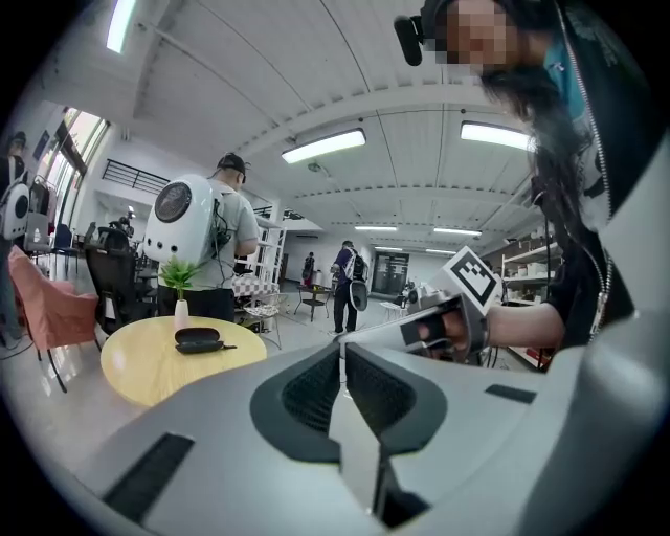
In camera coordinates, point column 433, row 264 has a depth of 5.16 meters.
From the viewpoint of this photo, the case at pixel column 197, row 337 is 0.44 meters away.
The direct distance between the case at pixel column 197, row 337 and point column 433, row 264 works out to 6.17 meters.
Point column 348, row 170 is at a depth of 2.58 meters.
